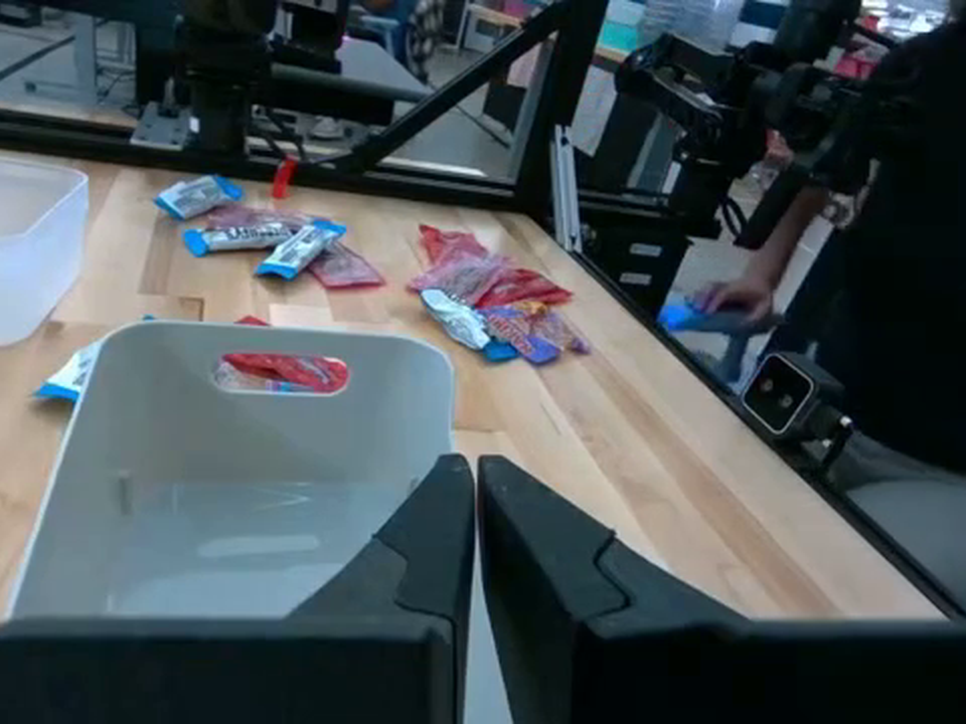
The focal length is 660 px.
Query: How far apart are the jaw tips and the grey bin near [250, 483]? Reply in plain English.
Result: Distance from the claw tips to the grey bin near [250, 483] is estimated at 20.9 cm.
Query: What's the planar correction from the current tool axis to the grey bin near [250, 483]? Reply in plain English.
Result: To center the grey bin near [250, 483] on the tool axis, the gripper moves 8.6 cm to the left and 9.6 cm down.
